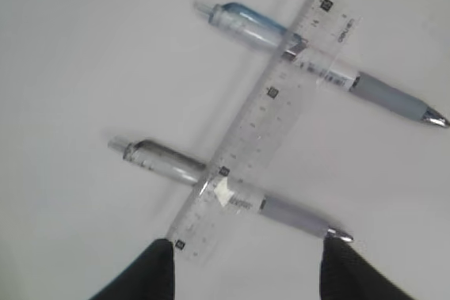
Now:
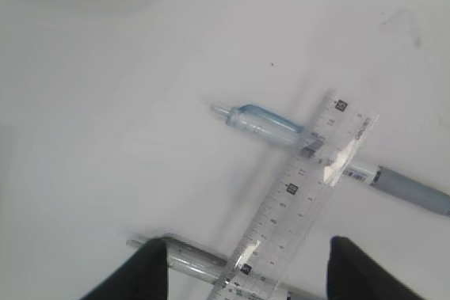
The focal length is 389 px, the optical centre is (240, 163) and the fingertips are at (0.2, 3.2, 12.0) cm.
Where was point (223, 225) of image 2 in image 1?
[203, 129]
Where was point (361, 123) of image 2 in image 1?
[345, 25]
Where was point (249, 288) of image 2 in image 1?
[227, 190]
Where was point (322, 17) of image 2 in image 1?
out of view
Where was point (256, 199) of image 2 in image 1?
[236, 103]
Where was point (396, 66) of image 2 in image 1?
out of view
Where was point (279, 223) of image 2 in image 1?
[257, 127]
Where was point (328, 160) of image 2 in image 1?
[309, 63]
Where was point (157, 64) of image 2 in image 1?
out of view
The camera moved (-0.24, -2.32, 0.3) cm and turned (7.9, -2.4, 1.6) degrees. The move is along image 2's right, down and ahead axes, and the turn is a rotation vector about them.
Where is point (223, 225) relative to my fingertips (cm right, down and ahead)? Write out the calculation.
Match in image 1: (203, 129)
Lens distortion: small
Corrected for the turn = (203, 129) rotated by (-7.9, 2.4, -1.6) degrees = (219, 184)
Parallax in y = 184 - 225 = -41 px
Pixels from centre = 184 - 163 = 21 px
Depth = (focal length · move down - pixels from centre · move ahead) / parallax = (389 · (-2.32) - 21 · 0.3) / (-41) = (-902.48 - 6.3) / (-41) = -908.78 / (-41) = 22.2 cm
Right of the camera = (x - centre x) · depth / focal length = (223 - 240) · 22.2 / 389 = -1.0 cm
Down from the camera = (y - centre y) · depth / focal length = (225 - 163) · 22.2 / 389 = 3.5 cm
Offset = (right, down, depth) - fingertips = (-1.0, 3.5, 22.2) - (0.2, 3.2, 12.0) = (-1.2, 0.3, 10.2) cm
Between the fingers? no
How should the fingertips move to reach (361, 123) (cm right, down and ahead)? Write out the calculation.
Match in image 1: (345, 25)
Lens distortion: small
Corrected for the turn = (345, 25) rotated by (-7.9, 2.4, -1.6) degrees = (355, 79)
Parallax in y = 79 - 123 = -44 px
Pixels from centre = 79 - 163 = -84 px
Depth = (focal length · move down - pixels from centre · move ahead) / parallax = (389 · (-2.32) - (-84) · 0.3) / (-44) = (-902.48 - (-25.2)) / (-44) = -877.28 / (-44) = 19.9 cm
Right of the camera = (x - centre x) · depth / focal length = (361 - 240) · 19.9 / 389 = 6.2 cm
Down from the camera = (y - centre y) · depth / focal length = (123 - 163) · 19.9 / 389 = -2.0 cm
Offset = (right, down, depth) - fingertips = (6.2, -2.0, 19.9) - (0.2, 3.2, 12.0) = (6.0, -5.2, 7.9) cm
Between the fingers? no
